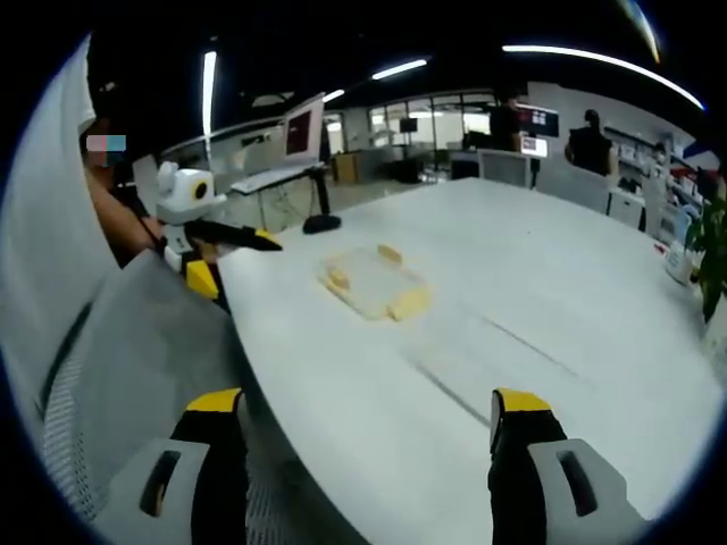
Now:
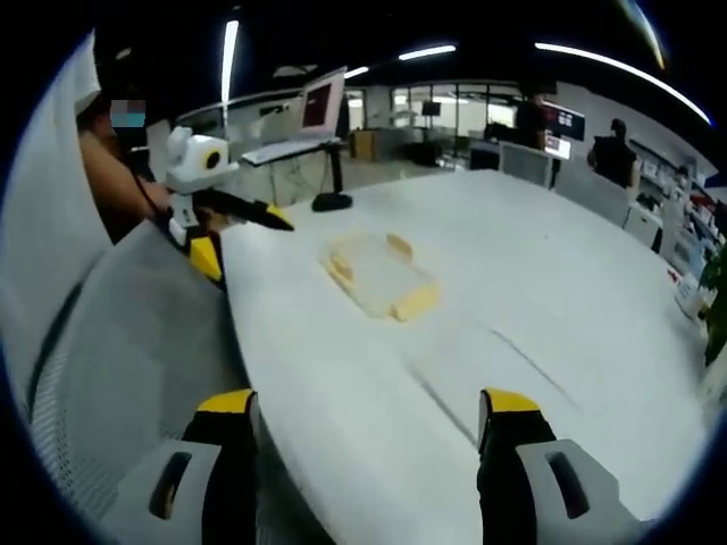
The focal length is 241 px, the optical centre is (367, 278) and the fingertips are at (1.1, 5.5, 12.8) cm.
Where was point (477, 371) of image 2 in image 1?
[478, 358]
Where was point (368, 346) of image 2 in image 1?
[369, 346]
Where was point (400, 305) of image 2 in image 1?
[395, 307]
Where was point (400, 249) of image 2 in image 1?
[390, 257]
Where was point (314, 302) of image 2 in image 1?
[314, 313]
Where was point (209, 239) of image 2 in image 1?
[204, 262]
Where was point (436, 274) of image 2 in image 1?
[427, 276]
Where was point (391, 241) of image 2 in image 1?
[381, 251]
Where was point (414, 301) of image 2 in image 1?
[408, 302]
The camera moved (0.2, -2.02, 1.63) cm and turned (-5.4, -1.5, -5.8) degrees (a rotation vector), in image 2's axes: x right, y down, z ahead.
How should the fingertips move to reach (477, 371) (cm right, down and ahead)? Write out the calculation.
Same point in image 1: (478, 358)
Lens distortion: too large to triangulate
Depth by eye ≈ 20.6 cm
Right of the camera ≈ 10.8 cm
Down from the camera ≈ 9.2 cm
From the fingertips = (right, down, depth) − fingertips = (10.8, 9.2, 20.6) − (1.1, 5.5, 12.8) = (9.7, 3.7, 7.8) cm
If I closed now, would that point be between the fingertips? no
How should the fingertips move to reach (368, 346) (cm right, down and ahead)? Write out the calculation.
Same point in image 1: (369, 346)
Lens distortion: small
Without the rotation = (369, 346) rotated by (5.4, 1.5, 5.8) degrees = (370, 322)
Shift in y = 322 − 346 = -24 px
Pixels from centre = 322 − 278 = 44 px
Depth = (focal length × move down − pixels from centre × move ahead) / shift = (241 × (-2.02) − 44 × 1.63) / (-24) = (-486.82 − 71.72) / (-24) = -558.54 / (-24) = 23.3 cm
Right of the camera ≈ 0.1 cm
Down from the camera ≈ 6.8 cm
From the fingertips = (right, down, depth) − fingertips = (0.1, 6.8, 23.3) − (1.1, 5.5, 12.8) = (-1.0, 1.3, 10.5) cm
If I closed now, would that point be between the fingertips? no
